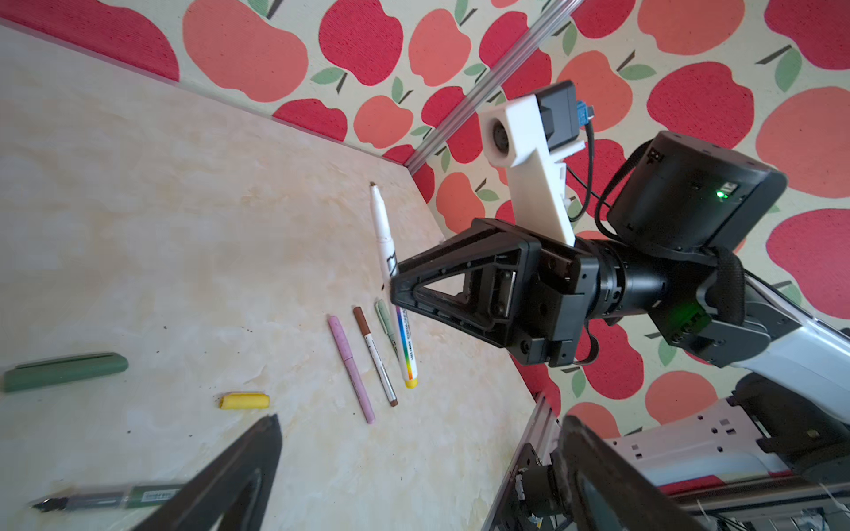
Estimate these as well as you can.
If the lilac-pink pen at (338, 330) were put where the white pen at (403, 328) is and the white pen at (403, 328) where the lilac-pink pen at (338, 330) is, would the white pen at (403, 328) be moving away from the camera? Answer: Yes
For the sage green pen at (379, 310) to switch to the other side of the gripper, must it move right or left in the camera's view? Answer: Right
